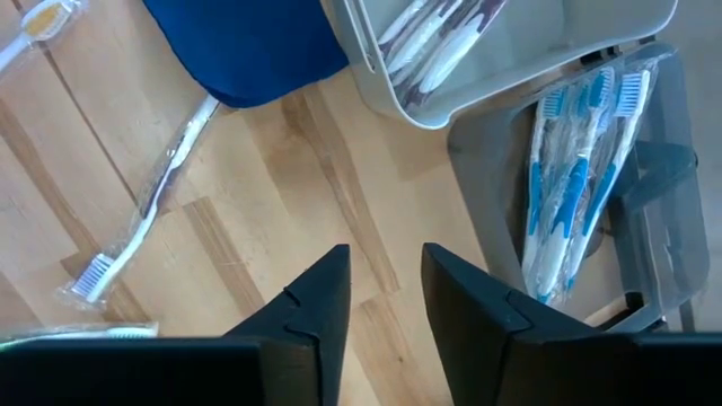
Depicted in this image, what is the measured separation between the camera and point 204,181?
0.249 metres

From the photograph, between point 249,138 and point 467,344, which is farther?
point 249,138

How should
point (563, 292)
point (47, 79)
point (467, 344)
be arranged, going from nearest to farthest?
point (467, 344) → point (47, 79) → point (563, 292)

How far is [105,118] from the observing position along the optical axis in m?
0.226

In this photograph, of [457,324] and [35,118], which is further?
[35,118]

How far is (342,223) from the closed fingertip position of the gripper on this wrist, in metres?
0.173

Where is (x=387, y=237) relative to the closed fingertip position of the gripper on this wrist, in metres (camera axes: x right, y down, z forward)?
(0.012, 0.011, 0.183)

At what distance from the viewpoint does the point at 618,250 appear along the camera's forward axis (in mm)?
347

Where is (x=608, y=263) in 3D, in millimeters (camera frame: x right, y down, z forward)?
(241, 61, 351)

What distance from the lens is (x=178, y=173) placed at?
24.3cm

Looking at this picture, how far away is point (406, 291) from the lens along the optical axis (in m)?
0.306

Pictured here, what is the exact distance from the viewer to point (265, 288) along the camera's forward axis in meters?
0.274

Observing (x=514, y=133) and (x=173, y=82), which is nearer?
(x=173, y=82)

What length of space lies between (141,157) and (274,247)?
0.106 meters

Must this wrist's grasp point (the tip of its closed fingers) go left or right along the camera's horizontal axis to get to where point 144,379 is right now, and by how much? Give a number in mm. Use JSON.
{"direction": "left", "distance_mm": 31}

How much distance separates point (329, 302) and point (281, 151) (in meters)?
0.202

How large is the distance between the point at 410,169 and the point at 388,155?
0.021m

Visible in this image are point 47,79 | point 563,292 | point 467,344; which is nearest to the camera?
point 467,344

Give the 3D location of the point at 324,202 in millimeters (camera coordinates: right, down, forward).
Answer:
(-26, 2, 274)

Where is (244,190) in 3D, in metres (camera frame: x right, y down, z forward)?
(-0.080, -0.007, 0.257)

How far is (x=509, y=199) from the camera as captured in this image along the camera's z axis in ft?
1.029

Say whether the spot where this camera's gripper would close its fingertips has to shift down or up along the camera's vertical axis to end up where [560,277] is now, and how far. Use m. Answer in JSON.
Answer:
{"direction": "down", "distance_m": 0.042}

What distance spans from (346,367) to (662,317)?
0.926ft

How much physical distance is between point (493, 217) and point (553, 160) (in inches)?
2.59

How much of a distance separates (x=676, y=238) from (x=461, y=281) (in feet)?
0.984

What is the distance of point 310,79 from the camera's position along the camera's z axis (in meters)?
0.247

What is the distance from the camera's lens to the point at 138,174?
0.776 ft
